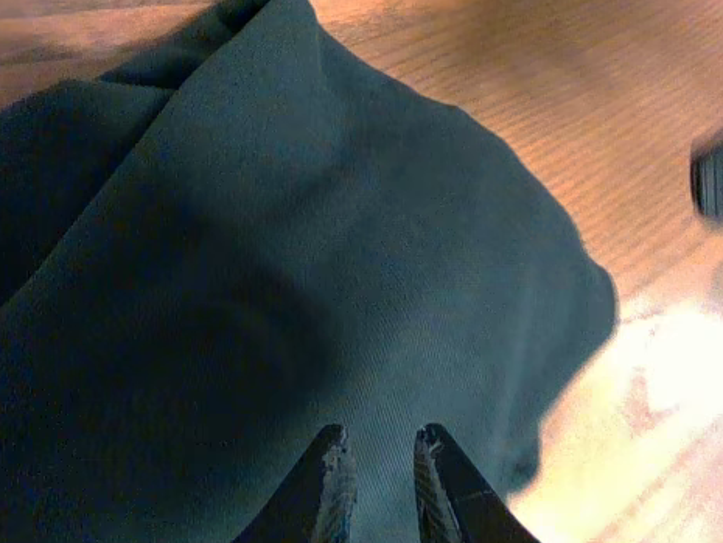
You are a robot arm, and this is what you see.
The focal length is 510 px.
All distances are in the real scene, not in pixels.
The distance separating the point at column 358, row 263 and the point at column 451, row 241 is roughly 4.1 cm.
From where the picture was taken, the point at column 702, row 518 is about 26.0 cm away.
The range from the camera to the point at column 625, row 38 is 28.5 cm.
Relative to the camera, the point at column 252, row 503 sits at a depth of 15.4 cm.
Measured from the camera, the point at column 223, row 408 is 15.7 cm away.
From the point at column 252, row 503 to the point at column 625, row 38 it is 30.8 cm.
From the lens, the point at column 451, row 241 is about 19.9 cm away.
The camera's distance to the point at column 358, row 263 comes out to 18.4 cm.
